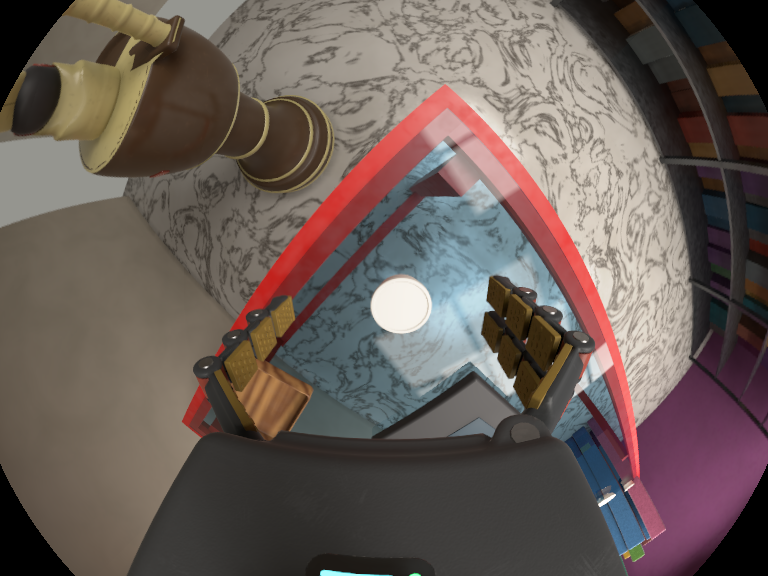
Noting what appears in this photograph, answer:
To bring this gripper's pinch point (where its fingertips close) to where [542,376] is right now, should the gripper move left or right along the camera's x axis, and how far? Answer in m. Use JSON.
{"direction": "right", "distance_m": 0.073}

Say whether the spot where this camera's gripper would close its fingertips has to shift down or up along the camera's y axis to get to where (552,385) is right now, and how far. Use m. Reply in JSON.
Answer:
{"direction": "down", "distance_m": 0.017}

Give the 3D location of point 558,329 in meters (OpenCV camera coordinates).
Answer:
(0.075, 0.018, 0.091)

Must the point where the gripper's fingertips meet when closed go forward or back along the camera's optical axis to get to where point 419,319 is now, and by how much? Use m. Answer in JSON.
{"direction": "forward", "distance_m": 0.254}

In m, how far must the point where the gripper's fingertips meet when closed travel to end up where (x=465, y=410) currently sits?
0.469

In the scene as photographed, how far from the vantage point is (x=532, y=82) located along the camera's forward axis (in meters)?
0.976

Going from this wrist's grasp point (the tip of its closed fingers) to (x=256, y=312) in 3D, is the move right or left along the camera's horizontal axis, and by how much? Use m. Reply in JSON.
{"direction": "left", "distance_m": 0.080}

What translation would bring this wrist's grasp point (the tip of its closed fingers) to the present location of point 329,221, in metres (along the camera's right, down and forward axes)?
(-0.096, -0.126, 0.250)

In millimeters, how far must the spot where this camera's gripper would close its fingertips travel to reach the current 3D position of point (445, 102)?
377

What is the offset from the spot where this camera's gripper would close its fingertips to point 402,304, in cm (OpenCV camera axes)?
(2.7, 1.4, 24.6)

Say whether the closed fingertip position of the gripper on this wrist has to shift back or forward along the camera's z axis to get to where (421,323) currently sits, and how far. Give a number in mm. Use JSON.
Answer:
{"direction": "forward", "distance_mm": 255}

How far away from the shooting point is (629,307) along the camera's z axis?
1.441m

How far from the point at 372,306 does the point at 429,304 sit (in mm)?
93

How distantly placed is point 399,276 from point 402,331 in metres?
0.094

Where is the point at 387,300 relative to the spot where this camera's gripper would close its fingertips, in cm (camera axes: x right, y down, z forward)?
(0.3, 0.8, 24.4)

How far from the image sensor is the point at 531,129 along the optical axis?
109.2cm

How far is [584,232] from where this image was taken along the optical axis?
50.26 inches

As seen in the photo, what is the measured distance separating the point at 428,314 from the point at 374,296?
0.094 metres

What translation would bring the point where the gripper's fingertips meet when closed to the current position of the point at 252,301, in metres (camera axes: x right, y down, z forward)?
(-0.275, 0.015, 0.310)

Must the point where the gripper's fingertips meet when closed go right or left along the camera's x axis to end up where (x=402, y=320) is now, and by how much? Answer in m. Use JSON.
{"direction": "right", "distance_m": 0.028}
